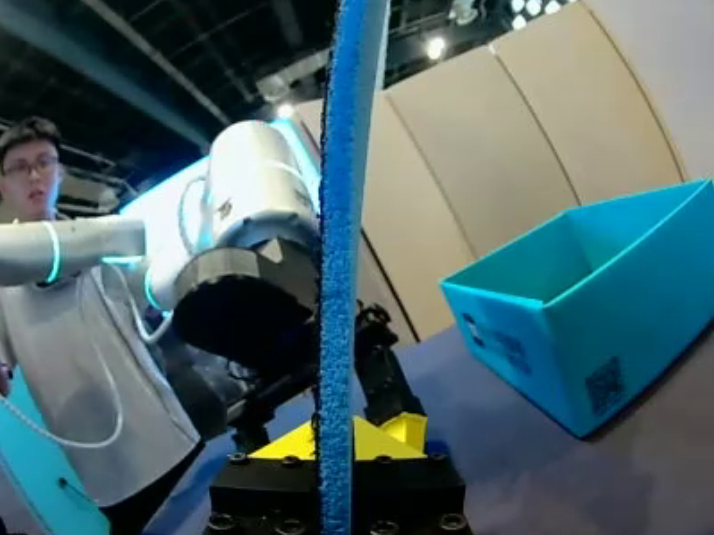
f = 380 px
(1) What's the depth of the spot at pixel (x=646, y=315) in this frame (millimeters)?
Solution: Somewhere near 275 millimeters.
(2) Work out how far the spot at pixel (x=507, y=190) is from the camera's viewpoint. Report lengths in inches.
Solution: It's roughly 85 inches from the lens.
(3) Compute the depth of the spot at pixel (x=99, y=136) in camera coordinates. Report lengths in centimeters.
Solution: About 450 centimeters.
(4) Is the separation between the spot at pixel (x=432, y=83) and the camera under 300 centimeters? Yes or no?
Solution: yes
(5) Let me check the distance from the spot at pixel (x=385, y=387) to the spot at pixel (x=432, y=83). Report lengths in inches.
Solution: Best guess: 94 inches.
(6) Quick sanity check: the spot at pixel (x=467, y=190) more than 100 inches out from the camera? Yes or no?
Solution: no
